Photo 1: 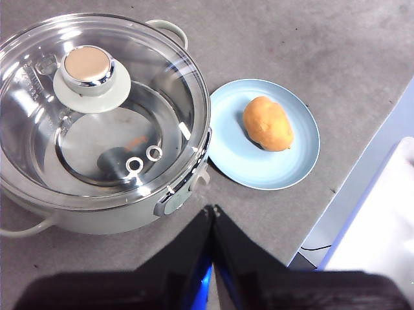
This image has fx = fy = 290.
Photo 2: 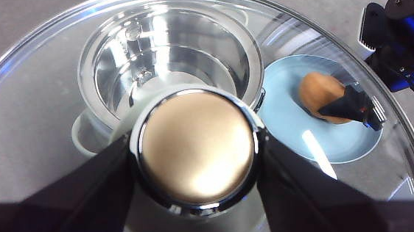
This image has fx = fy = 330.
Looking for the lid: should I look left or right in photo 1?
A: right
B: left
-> B
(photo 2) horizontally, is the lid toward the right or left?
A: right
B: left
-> B
